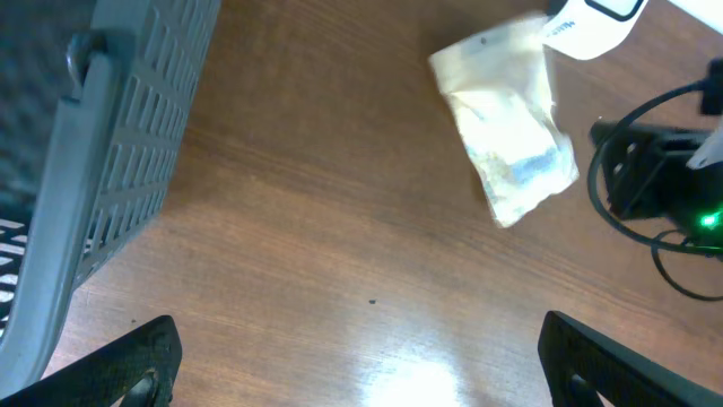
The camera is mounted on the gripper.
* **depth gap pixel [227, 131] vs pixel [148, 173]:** 13cm
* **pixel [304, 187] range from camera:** 42cm
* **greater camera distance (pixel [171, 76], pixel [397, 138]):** pixel [397, 138]
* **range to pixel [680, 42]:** 51cm
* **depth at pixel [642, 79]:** 50cm
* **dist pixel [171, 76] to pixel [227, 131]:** 16cm
